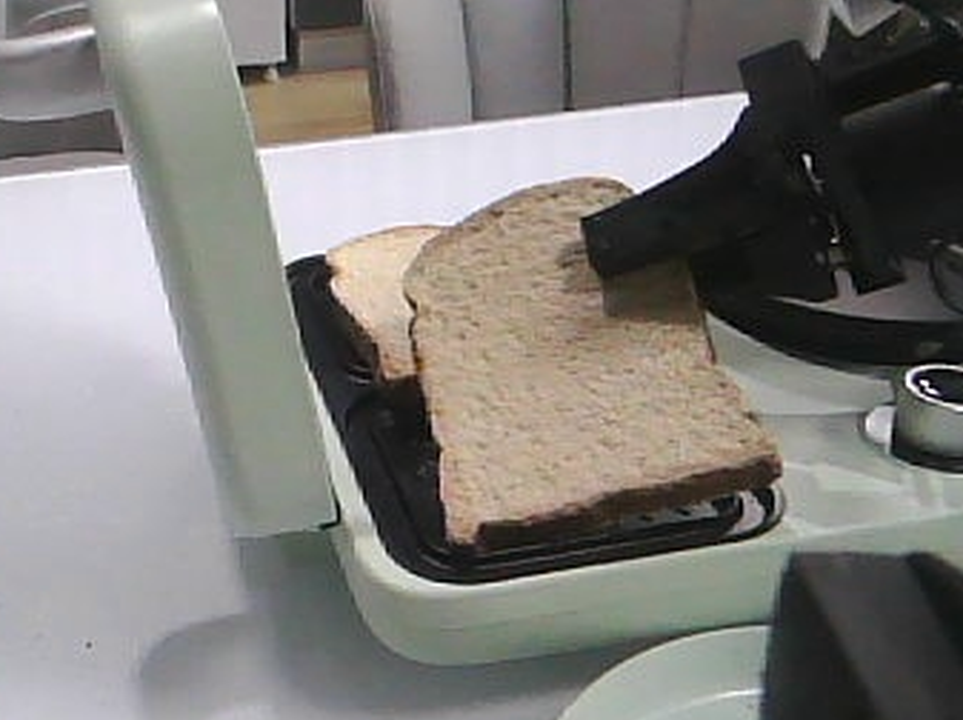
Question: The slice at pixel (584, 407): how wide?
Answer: 3.8 inches.

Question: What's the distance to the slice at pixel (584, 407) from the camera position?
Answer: 18.1 inches.

